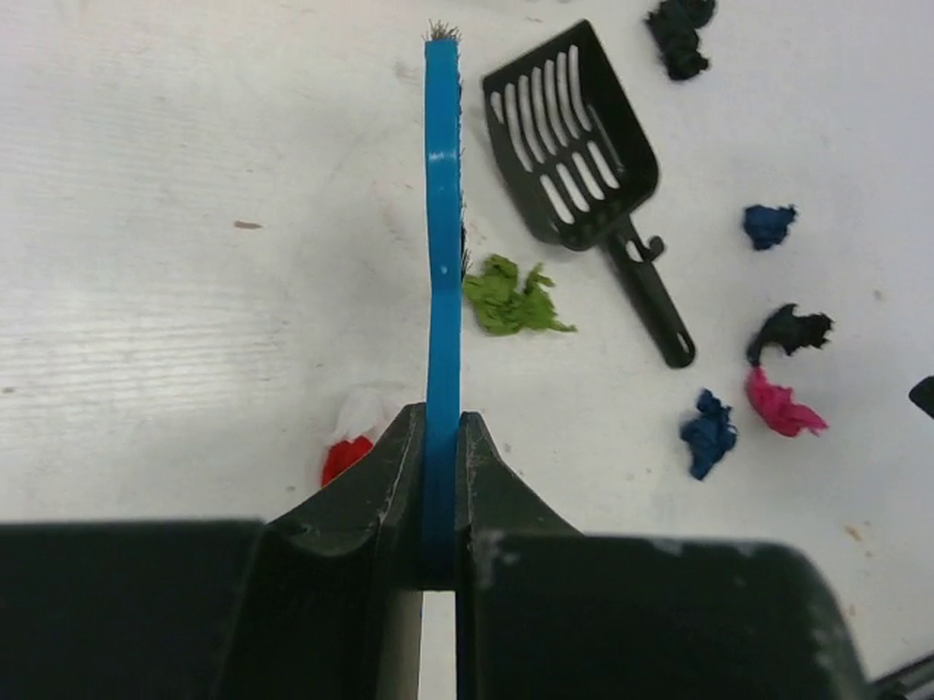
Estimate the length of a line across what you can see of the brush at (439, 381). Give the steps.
Actual size: about 12.6 cm
Opposite edges: (436, 588), (446, 37)
Apparent size = sqrt((446 - 436)^2 + (588 - 37)^2) = 551 px
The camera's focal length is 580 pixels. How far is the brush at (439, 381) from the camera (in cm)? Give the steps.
Distance from the camera = focal length * actual size / apparent size = 580 * 12.6 / 551 = 13.3 cm
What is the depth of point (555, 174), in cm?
36.3
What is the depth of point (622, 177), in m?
0.382
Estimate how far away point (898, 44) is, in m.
0.552
